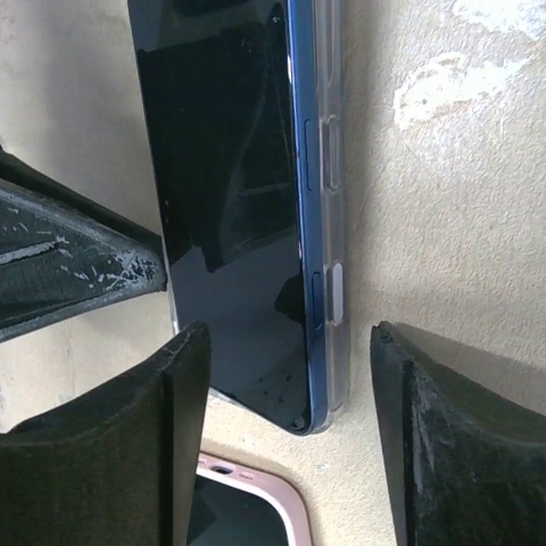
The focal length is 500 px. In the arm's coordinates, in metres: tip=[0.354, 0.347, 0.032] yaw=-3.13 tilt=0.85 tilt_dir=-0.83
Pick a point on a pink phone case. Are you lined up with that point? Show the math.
Pink phone case: at (255, 482)
Going straight down, the gripper lands at: (290, 331)
Offset right in the image ≈ -0.028 m
Offset up in the image ≈ -0.077 m
Image right, in the arm's axes = (cos(yaw), sin(yaw)) = (cos(-3.13), sin(-3.13)) = (-1.000, -0.012)
Image up, in the arm's axes = (-sin(yaw), cos(yaw)) = (0.012, -1.000)
Move = offset right × image right + offset up × image up = -0.028 × (-1.000, -0.012) + (-0.077) × (0.012, -1.000) = (0.027, 0.077) m
Target = tip + move = (0.354, 0.347) + (0.027, 0.077) = (0.381, 0.424) m
Length of the move = √(0.027² + 0.077²) = 0.082 m
Lined up (within 0.02 m)? 0.082 ≥ 0.02, so no
